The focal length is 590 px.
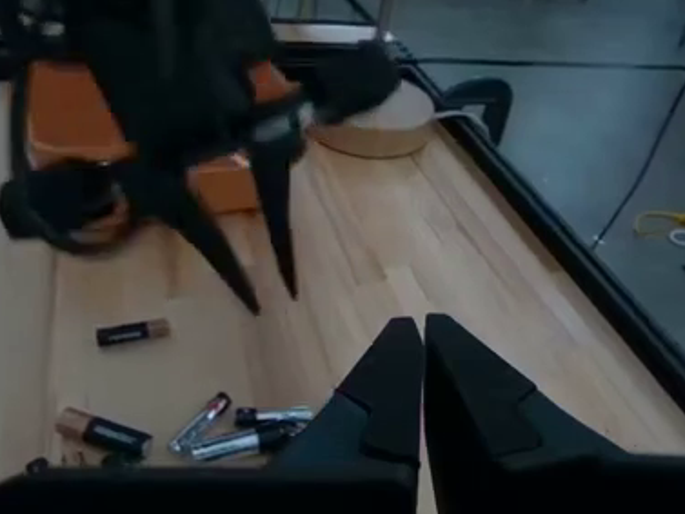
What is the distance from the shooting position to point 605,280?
1.522 feet

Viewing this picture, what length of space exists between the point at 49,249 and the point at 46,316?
0.066 metres

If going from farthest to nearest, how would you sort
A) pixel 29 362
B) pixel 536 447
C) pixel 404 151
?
1. pixel 404 151
2. pixel 29 362
3. pixel 536 447

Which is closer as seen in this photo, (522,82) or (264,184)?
(264,184)

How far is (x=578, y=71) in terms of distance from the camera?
319.7 centimetres

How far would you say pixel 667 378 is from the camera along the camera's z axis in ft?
1.324

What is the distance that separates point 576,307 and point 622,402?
8.8 cm

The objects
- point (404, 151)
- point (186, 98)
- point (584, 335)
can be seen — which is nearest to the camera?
point (186, 98)

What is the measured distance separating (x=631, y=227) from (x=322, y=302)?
1990mm

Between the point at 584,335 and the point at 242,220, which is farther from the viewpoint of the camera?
the point at 242,220

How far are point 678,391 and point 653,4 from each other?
5.072 m

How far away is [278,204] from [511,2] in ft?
14.234

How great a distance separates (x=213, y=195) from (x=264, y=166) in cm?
19.3

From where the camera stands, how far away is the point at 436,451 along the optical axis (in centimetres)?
8.4

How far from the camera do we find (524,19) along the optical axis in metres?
3.805

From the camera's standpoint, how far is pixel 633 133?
8.886 feet

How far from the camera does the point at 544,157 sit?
2.425 meters

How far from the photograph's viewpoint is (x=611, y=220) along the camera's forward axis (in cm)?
209.8

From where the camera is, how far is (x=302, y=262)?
450 mm

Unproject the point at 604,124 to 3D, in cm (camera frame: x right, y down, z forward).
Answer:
(123.3, -62.5, 273.5)

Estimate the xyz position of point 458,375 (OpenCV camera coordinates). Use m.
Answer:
(0.016, 0.016, 0.079)

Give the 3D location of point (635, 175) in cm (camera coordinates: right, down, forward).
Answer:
(120.8, -33.8, 240.2)

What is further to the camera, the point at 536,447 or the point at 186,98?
the point at 186,98
